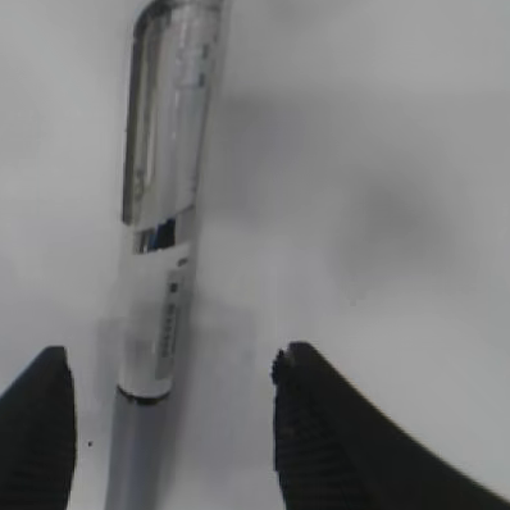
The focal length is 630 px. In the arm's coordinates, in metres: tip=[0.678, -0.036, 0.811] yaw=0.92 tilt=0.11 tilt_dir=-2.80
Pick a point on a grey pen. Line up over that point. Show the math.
Grey pen: pixel (177, 44)
Going straight down, the gripper lands at: (175, 330)
Error right in the image ≈ 0.000 m
Error up in the image ≈ 0.058 m
Image right, in the arm's axes = (cos(yaw), sin(yaw)) = (cos(0.92), sin(0.92)) = (0.606, 0.796)
Image up, in the arm's axes = (-sin(yaw), cos(yaw)) = (-0.796, 0.606)
Move = error right * image right + error up * image up = 0.000 * (0.606, 0.796) + 0.058 * (-0.796, 0.606) = (-0.046, 0.035) m
New position = tip + move = (0.678, -0.036) + (-0.046, 0.035) = (0.632, -0.001) m
Distance to move = sqrt((-0.046)^2 + 0.035^2) = 0.058 m
Lined up to begin with (within 0.02 m)? 0.058 >= 0.02, so no
